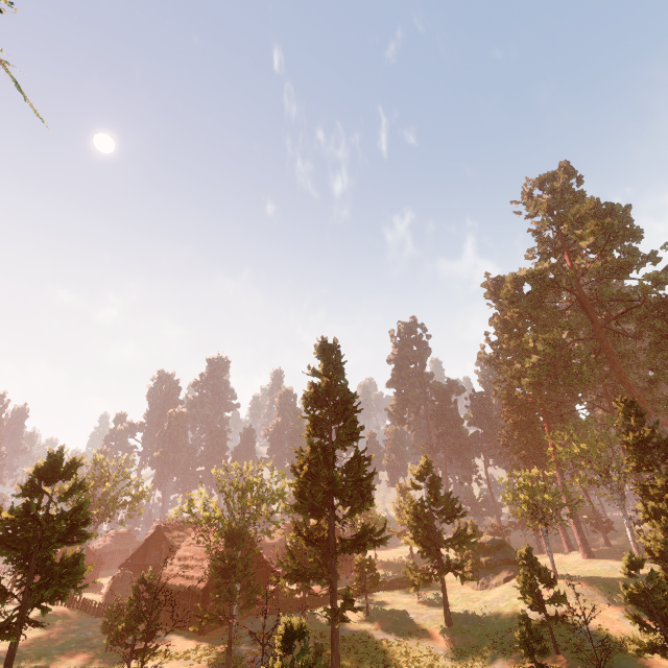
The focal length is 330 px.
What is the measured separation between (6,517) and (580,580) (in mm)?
45327

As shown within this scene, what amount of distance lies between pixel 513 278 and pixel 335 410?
33211mm

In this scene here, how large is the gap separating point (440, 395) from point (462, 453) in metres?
13.3

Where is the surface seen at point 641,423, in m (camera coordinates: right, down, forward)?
(24.91, 7.23, 27.06)

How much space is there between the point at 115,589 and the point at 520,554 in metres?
45.0

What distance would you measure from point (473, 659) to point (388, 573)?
2664 centimetres

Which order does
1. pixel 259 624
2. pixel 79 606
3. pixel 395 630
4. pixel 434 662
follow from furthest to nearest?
1. pixel 79 606
2. pixel 259 624
3. pixel 395 630
4. pixel 434 662

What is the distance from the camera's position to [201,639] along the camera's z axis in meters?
28.5

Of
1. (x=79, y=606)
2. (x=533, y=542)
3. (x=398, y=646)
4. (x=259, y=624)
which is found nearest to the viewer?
(x=398, y=646)

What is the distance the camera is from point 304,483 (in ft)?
84.6

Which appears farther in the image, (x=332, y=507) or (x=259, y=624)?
(x=259, y=624)

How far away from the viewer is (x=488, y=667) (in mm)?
23047

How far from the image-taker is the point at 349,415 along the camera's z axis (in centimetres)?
2661

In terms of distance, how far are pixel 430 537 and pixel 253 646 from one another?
18.0 metres

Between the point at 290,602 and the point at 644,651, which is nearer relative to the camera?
the point at 644,651

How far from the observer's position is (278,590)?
35.5 metres

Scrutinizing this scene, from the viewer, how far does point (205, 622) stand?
23.5 m

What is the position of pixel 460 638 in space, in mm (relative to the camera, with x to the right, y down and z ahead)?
(10465, 25108, 27562)

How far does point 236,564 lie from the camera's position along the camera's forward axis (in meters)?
24.7

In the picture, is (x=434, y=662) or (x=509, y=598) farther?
(x=509, y=598)

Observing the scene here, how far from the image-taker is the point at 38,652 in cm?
2670

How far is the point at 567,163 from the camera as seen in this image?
180ft

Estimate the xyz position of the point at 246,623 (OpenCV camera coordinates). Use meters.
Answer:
(-8.22, 27.33, 31.52)
